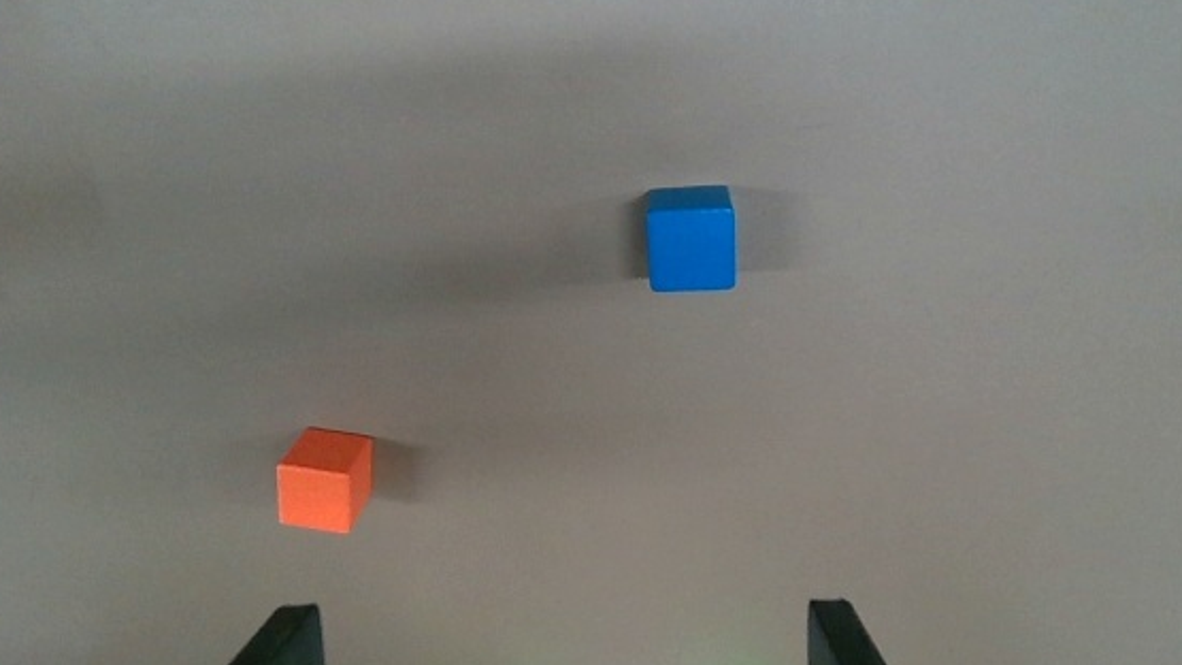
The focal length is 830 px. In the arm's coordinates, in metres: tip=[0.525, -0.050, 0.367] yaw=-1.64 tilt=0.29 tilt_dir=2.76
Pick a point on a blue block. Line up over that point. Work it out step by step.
Blue block: pixel (688, 220)
Where the gripper would land: (651, 179)
Offset right in the picture: about 0.023 m
Offset up in the picture: about -0.012 m
Picture right, in the arm's axes = (cos(yaw), sin(yaw)) = (cos(-1.64), sin(-1.64)) = (-0.069, -0.998)
Picture up, in the arm's axes = (-sin(yaw), cos(yaw)) = (0.998, -0.069)
Move = offset right * picture right + offset up * picture up = 0.023 * (-0.069, -0.998) + (-0.012) * (0.998, -0.069) = (-0.014, -0.022) m
Goal = tip + move = (0.525, -0.050) + (-0.014, -0.022) = (0.511, -0.072) m
Distance to move = sqrt((-0.014)^2 + (-0.022)^2) = 0.026 m
Lined up before the move (within 0.02 m)? 0.026 >= 0.02, so no
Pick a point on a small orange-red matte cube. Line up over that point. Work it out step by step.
Small orange-red matte cube: pixel (324, 476)
Where the gripper would land: (651, 179)
Offset right in the picture: about -0.215 m
Offset up in the picture: about -0.189 m
Picture right, in the arm's axes = (cos(yaw), sin(yaw)) = (cos(-1.64), sin(-1.64)) = (-0.069, -0.998)
Picture up, in the arm's axes = (-sin(yaw), cos(yaw)) = (0.998, -0.069)
Move = offset right * picture right + offset up * picture up = -0.215 * (-0.069, -0.998) + (-0.189) * (0.998, -0.069) = (-0.174, 0.228) m
Goal = tip + move = (0.525, -0.050) + (-0.174, 0.228) = (0.351, 0.178) m
Distance to move = sqrt((-0.174)^2 + 0.228^2) = 0.287 m
Lined up before the move (within 0.02 m)? 0.287 >= 0.02, so no
